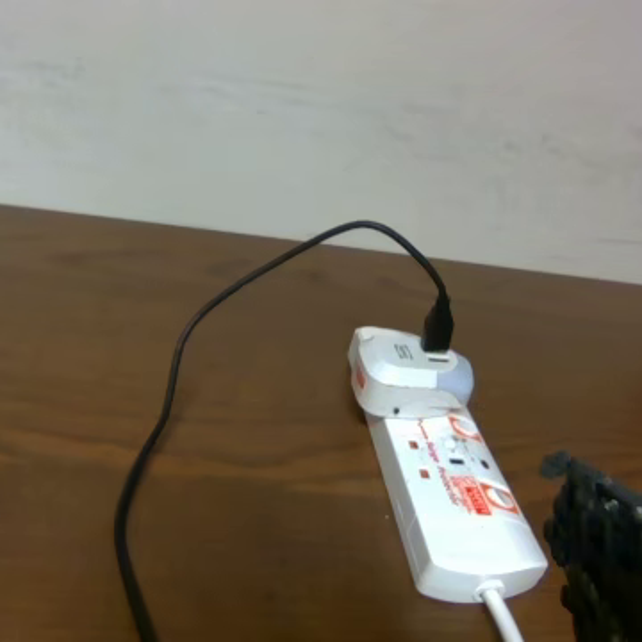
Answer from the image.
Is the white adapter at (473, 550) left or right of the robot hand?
Right.

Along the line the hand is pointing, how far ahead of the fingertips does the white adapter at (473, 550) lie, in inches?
4.8 inches.

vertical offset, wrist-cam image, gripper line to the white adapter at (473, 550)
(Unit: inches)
Down 5.2 inches.

